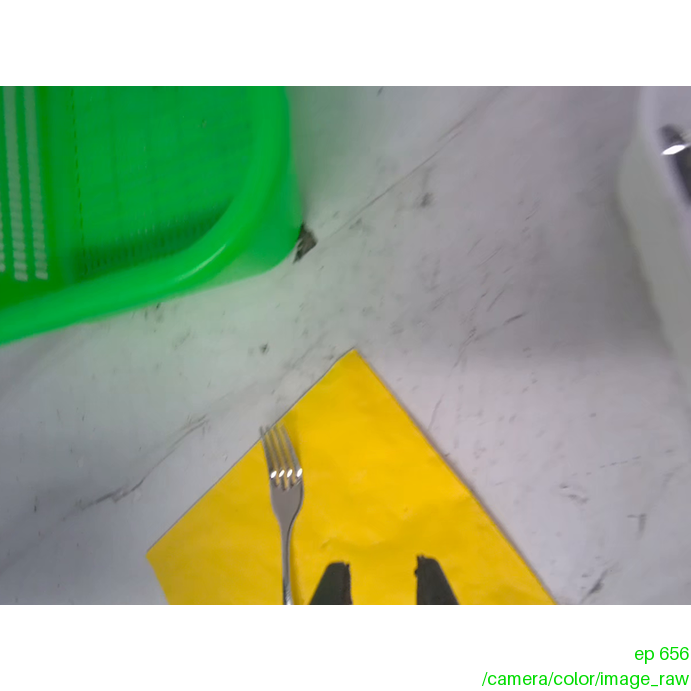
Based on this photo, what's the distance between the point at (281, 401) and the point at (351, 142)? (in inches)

6.5 inches

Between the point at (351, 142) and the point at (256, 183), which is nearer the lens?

The point at (256, 183)

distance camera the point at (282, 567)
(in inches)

9.4 inches

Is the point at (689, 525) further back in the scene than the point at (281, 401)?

No

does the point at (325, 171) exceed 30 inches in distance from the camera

No

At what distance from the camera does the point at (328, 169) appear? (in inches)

10.4 inches

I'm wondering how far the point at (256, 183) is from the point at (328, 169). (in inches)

4.5 inches

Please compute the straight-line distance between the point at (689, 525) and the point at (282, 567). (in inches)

8.8 inches

